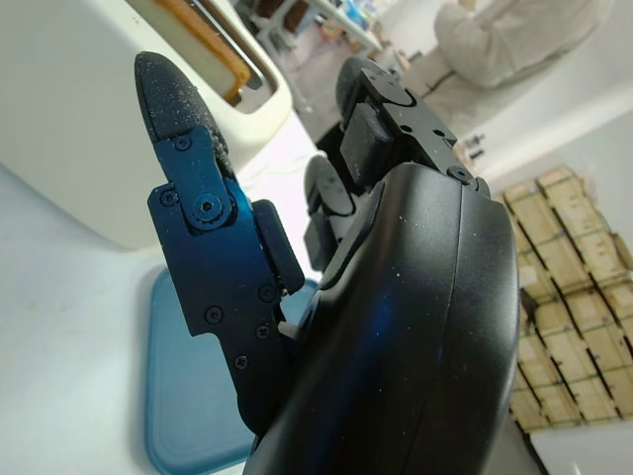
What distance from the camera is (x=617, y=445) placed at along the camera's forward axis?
275.1 cm

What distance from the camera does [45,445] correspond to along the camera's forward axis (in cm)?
17.2

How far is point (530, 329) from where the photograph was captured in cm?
306.4

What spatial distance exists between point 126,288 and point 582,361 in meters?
4.066

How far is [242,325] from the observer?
0.213ft

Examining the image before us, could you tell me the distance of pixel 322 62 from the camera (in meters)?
2.689

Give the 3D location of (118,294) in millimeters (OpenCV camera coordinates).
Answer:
(-151, 49, 238)

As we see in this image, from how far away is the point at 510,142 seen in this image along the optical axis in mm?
3392

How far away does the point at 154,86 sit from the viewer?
71 millimetres

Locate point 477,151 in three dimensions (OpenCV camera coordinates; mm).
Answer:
(2055, -969, 3558)

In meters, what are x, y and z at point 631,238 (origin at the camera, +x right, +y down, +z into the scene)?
(3.397, 0.066, 2.991)

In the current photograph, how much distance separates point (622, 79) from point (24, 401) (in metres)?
4.526

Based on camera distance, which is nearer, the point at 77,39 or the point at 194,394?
the point at 77,39

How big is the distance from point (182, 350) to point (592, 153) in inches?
169.29

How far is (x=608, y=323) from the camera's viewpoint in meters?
2.681

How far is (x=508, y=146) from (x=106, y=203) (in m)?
4.161

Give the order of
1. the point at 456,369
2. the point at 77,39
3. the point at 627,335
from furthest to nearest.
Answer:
the point at 627,335 → the point at 77,39 → the point at 456,369

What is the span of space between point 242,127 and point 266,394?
142 mm

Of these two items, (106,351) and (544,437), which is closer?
(106,351)

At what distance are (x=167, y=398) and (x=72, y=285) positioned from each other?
110 millimetres

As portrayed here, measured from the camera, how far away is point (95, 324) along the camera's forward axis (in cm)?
21.9

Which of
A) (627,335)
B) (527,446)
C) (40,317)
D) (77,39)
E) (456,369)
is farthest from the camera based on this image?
(527,446)

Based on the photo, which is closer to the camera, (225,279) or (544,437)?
(225,279)
